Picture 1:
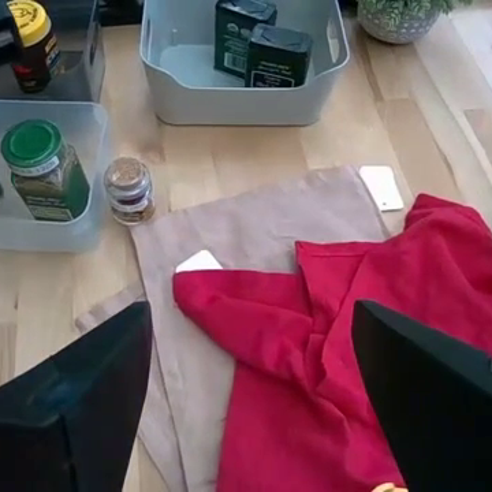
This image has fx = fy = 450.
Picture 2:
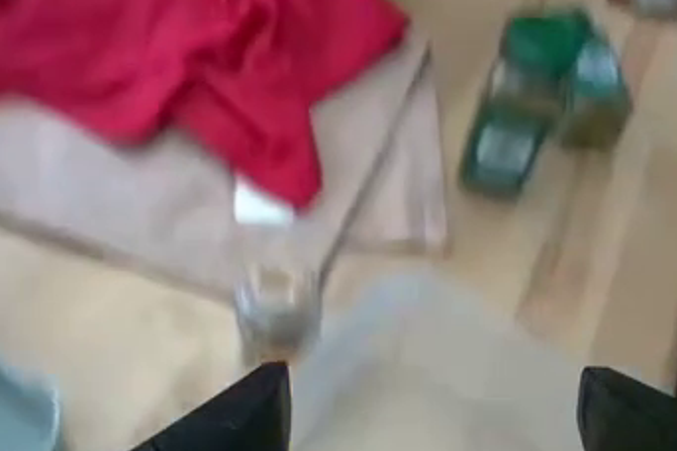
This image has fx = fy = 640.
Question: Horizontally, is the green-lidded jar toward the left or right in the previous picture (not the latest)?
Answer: Left

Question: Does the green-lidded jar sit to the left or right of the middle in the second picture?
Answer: Right

